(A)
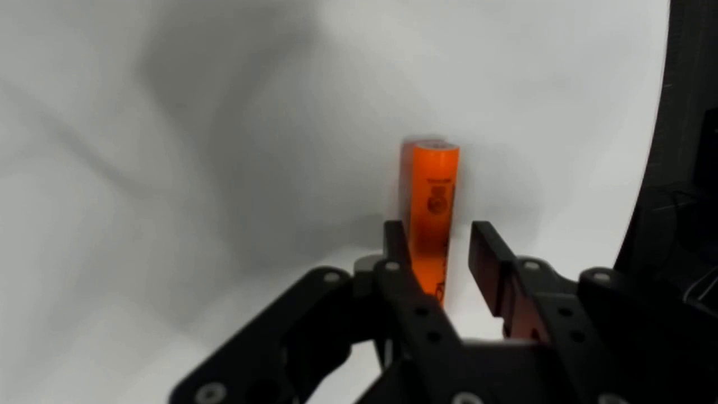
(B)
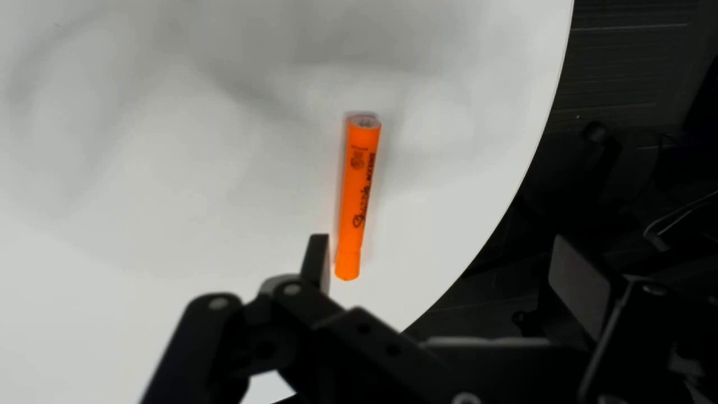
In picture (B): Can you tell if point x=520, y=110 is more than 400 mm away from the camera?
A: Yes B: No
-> B
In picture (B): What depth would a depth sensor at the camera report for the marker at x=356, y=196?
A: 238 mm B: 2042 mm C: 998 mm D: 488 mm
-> A
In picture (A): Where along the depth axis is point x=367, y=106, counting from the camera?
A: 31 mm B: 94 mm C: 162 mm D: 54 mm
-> C
